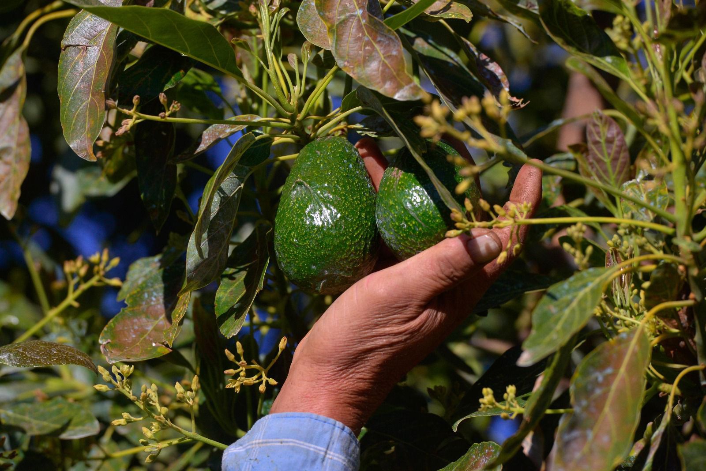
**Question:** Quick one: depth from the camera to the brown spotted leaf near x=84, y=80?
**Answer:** 0.645 metres

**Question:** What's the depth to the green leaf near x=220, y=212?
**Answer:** 0.640 metres

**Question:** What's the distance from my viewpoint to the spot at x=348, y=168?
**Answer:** 0.649 metres

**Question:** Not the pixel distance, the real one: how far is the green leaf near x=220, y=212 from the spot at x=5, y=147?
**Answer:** 0.229 metres

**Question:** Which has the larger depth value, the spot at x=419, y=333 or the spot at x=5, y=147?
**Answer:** the spot at x=5, y=147

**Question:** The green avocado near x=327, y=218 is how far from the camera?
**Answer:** 0.627 metres

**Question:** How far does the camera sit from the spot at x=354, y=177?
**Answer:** 0.651 metres

